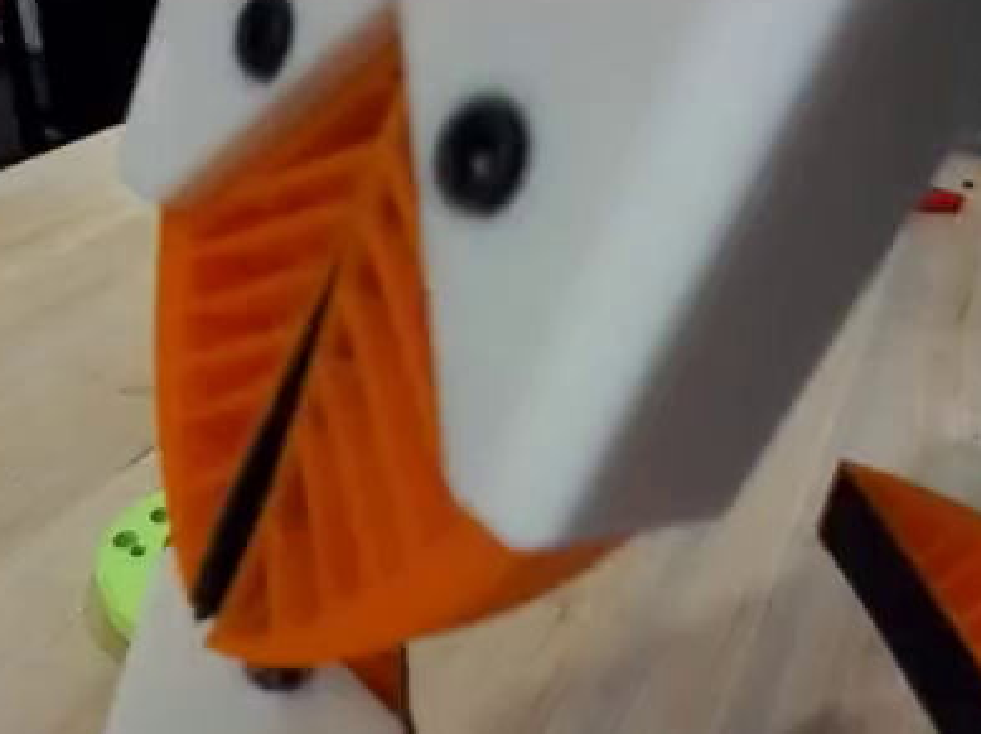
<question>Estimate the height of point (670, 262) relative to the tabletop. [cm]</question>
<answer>26.1</answer>
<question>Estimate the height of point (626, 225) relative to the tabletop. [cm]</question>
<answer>26.3</answer>
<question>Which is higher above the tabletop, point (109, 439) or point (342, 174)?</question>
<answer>point (342, 174)</answer>
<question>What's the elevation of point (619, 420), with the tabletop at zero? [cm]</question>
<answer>24.9</answer>
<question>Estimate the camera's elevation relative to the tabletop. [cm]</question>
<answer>28.9</answer>
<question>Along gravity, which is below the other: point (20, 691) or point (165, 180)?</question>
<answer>point (20, 691)</answer>
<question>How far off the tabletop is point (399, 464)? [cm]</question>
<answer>23.2</answer>
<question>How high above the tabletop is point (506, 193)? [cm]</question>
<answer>26.1</answer>
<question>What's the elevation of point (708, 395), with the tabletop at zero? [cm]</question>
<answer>24.9</answer>
